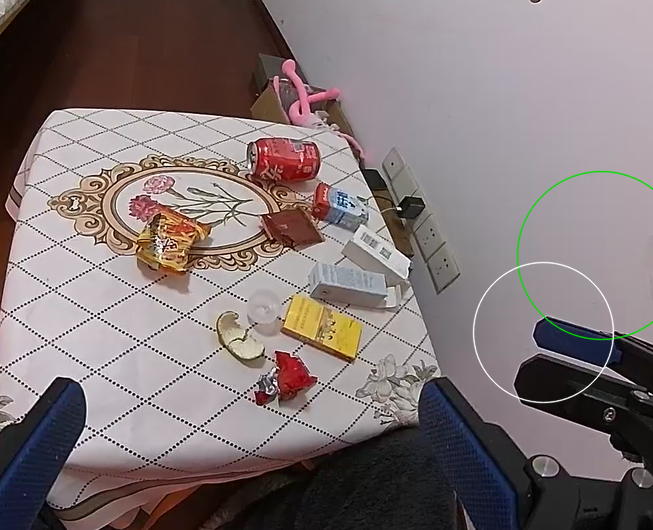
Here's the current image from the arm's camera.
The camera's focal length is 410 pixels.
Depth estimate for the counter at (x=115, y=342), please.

15.1 inches

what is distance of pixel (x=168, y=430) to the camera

14.1 inches

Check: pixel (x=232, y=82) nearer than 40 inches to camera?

No

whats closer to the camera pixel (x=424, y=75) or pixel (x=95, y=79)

Pixel (x=424, y=75)

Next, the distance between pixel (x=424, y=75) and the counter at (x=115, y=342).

39.2 inches

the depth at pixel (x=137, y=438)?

13.4 inches

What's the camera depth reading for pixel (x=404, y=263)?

23.4 inches

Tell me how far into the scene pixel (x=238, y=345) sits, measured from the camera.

17.5 inches

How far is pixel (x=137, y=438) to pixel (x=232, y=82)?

60.9 inches

